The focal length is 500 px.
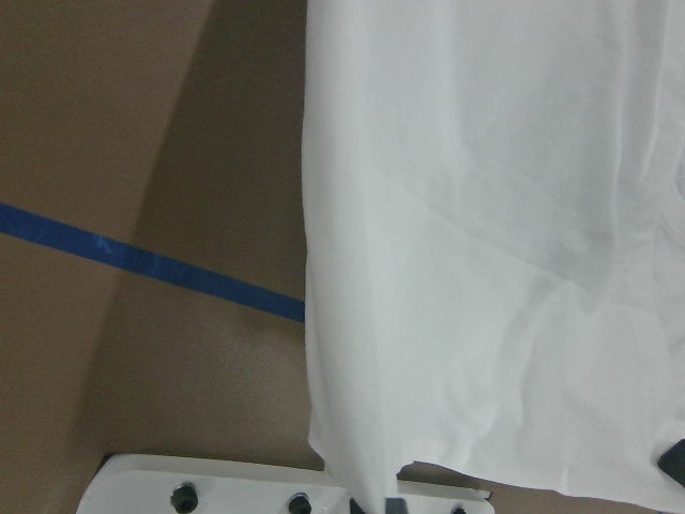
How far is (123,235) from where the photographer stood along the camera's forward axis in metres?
0.189

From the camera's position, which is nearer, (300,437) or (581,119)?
(300,437)

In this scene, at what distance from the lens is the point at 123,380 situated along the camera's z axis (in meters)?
0.202

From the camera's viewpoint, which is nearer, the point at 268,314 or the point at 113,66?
the point at 113,66

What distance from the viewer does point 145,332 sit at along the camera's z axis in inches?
7.91

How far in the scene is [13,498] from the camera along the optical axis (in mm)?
192

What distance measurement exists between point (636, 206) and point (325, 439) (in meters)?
0.256

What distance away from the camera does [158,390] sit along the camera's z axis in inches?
8.23

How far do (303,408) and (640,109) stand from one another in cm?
26.1

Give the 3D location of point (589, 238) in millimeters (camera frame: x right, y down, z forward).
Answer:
(150, -13, 303)

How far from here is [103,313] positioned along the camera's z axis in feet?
0.630

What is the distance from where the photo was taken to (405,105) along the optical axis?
0.232 metres

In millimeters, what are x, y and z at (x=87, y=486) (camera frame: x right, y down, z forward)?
(-105, 93, 203)

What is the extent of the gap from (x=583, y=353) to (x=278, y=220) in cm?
21.8

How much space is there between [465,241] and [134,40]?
17.9 centimetres

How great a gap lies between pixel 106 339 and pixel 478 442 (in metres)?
0.207

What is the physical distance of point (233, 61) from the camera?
19.3 centimetres

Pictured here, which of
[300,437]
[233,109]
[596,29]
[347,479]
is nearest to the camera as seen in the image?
[347,479]

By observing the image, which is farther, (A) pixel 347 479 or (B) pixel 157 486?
(B) pixel 157 486

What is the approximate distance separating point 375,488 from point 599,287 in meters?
0.228

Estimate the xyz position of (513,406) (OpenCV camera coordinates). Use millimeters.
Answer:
(100, 86, 293)

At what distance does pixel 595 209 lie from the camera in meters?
0.299

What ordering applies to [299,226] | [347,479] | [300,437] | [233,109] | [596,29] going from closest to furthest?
[347,479] → [233,109] → [299,226] → [300,437] → [596,29]
